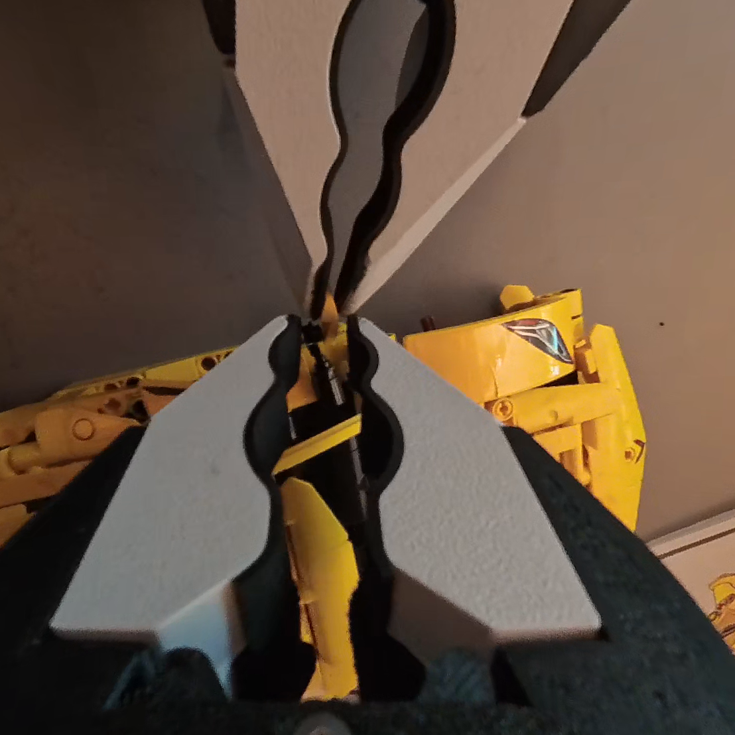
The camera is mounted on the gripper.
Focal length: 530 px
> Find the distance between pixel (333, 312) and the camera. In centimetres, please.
14.5
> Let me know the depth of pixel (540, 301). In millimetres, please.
177
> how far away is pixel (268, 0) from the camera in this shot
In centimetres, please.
9.5
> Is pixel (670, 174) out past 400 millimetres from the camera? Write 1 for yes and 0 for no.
0
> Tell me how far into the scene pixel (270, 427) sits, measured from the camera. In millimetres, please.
100
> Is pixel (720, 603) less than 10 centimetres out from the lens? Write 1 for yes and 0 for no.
0
